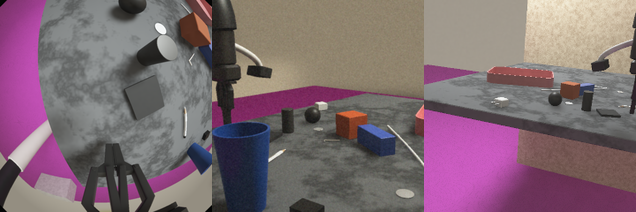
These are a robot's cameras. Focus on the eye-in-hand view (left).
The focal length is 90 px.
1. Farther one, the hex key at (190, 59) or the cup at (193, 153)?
the cup
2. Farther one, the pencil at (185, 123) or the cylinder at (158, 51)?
the pencil
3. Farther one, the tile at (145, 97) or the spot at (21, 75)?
the spot at (21, 75)
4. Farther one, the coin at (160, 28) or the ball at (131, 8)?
the coin
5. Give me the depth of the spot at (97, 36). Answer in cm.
10.3 cm
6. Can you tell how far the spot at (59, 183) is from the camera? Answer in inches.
49.8 in
